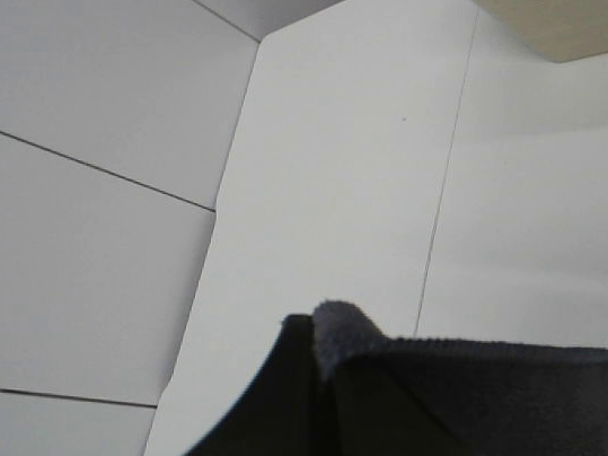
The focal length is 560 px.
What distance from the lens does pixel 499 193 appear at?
0.667m

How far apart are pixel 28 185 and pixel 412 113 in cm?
67.5

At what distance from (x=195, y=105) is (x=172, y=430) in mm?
657

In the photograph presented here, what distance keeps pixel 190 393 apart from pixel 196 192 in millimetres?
412

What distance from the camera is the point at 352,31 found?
1.014 metres

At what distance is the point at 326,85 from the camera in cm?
102.6

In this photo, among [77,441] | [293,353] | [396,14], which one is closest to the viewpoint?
[293,353]

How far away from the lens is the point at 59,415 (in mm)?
1042

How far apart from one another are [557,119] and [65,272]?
861 mm

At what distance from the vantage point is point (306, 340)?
103 mm

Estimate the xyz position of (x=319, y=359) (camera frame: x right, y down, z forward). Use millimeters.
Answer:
(3, 23, 101)

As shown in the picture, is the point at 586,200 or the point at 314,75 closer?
the point at 586,200

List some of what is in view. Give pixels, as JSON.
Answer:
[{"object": "towel", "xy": [499, 414]}]

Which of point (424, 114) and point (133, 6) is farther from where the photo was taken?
point (133, 6)

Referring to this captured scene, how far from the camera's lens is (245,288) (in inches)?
40.84

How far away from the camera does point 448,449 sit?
0.070m

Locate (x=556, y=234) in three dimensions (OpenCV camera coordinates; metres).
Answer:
(0.272, 0.007, 0.597)

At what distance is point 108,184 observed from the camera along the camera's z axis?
108.9 cm
